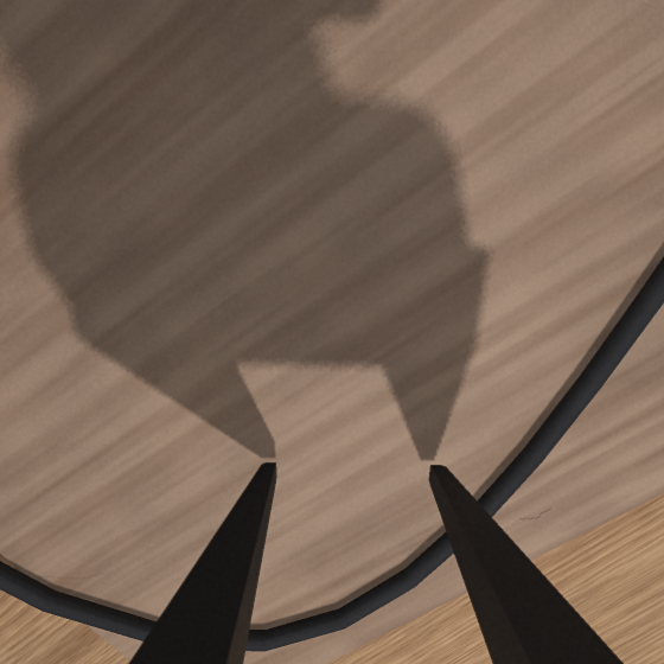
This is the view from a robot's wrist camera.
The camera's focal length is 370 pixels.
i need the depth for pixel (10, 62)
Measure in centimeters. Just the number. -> 9.4
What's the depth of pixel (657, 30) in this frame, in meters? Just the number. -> 0.094
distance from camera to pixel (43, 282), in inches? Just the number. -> 4.3
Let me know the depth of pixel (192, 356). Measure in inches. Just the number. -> 4.6
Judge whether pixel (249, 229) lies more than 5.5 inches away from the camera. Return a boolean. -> False
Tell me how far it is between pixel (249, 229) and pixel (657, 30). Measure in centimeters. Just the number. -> 11.7
